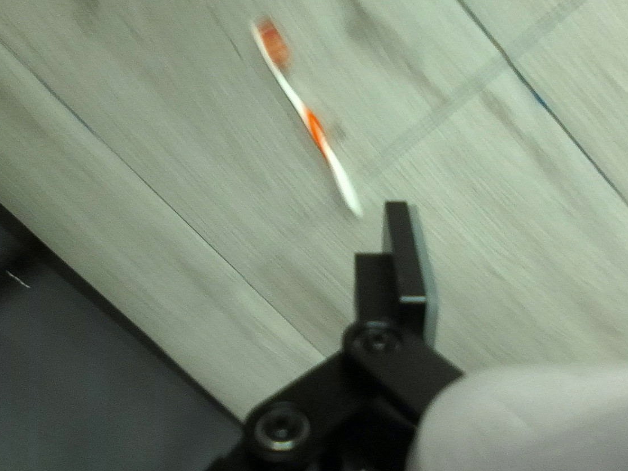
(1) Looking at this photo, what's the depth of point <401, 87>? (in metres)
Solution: 0.436 metres
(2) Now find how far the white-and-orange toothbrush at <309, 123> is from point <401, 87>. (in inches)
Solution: 3.0 inches
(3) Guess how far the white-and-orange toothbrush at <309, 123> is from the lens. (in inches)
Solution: 18.4 inches
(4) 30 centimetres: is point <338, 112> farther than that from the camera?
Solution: yes
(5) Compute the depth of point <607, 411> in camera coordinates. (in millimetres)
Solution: 74 millimetres
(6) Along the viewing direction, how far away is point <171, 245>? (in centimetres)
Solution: 58.8 centimetres
